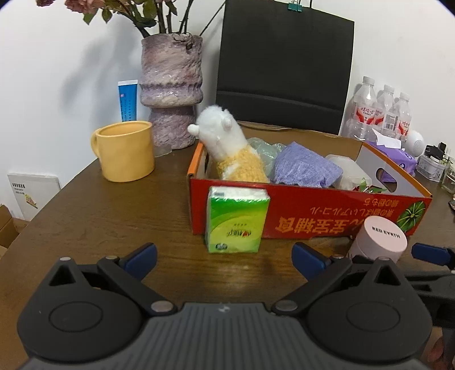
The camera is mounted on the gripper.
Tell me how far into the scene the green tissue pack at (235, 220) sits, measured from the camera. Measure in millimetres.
179 mm.
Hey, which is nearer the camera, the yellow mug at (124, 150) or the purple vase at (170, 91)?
The yellow mug.
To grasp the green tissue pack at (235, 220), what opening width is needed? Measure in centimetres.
5.1 cm.
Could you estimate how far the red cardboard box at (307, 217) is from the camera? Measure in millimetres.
206 mm.
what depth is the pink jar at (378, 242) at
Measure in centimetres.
15.3 cm.
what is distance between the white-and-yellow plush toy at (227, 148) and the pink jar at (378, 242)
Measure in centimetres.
19.3 cm.
